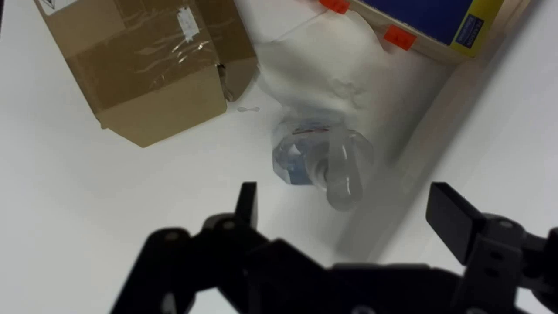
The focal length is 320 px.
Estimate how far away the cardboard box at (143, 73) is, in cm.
26.0
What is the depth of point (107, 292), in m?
0.363
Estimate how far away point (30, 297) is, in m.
0.360
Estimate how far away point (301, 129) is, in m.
0.300
